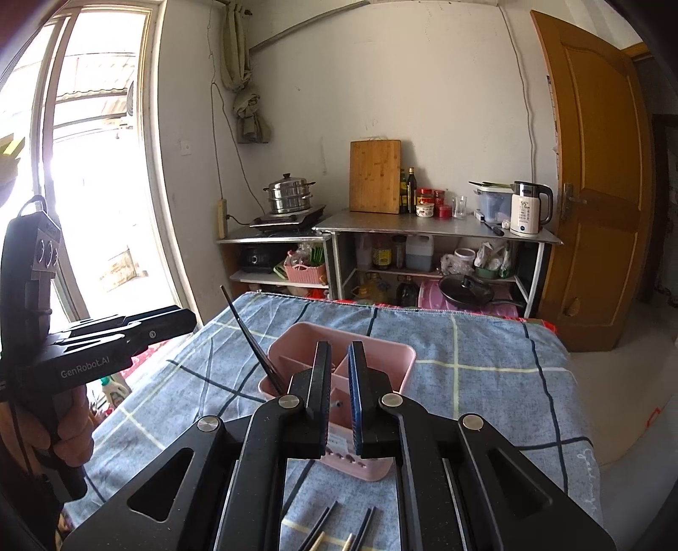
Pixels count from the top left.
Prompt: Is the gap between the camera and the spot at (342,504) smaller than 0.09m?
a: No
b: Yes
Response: a

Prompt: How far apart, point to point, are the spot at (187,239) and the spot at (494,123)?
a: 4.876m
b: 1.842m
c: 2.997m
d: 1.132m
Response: b

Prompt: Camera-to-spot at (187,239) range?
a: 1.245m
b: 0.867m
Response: a

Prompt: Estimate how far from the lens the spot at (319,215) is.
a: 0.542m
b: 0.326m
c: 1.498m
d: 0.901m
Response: c

